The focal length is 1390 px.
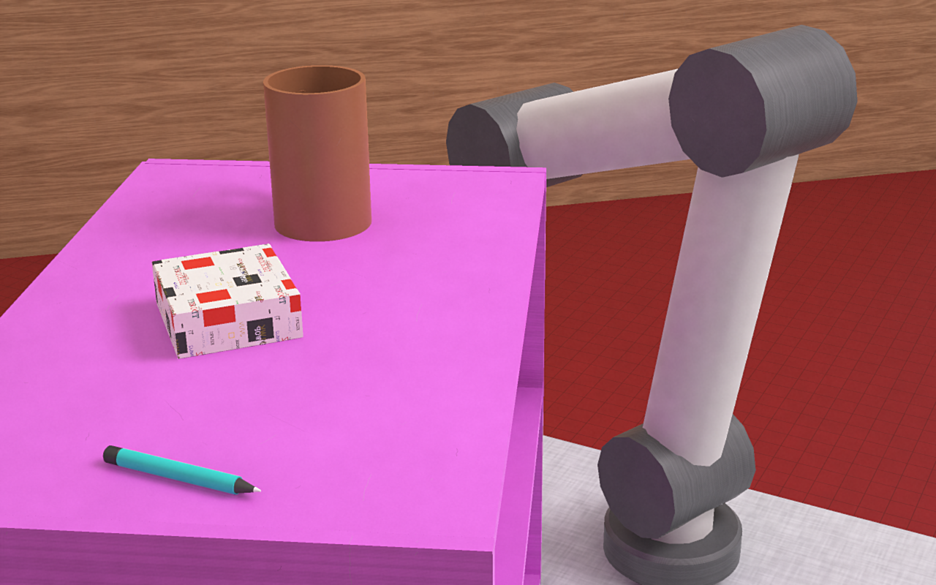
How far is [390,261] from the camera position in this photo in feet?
3.026

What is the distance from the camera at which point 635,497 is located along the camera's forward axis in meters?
1.218

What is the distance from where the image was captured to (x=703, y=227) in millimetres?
1081

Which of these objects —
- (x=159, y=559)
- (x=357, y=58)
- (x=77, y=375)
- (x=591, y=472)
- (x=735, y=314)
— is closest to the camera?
(x=159, y=559)

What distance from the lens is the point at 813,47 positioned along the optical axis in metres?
1.026

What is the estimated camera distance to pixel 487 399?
0.753m

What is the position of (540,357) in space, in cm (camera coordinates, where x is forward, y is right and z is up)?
(114.0, 5.9, -5.3)

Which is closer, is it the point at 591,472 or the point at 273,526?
the point at 273,526

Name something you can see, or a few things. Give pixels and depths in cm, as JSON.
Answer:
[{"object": "box", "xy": [227, 300], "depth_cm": 80.1}]

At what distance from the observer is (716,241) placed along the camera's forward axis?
107.9cm

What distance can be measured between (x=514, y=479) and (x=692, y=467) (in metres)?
0.229

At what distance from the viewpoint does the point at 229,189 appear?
1.047 metres

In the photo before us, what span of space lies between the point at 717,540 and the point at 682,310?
240 millimetres

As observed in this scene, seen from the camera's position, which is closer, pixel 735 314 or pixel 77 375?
pixel 77 375

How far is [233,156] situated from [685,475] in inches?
116.65

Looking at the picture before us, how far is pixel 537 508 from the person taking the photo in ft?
3.947

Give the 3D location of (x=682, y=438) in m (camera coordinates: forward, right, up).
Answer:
(1.180, 0.183, -0.124)

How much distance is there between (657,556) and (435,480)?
584 mm
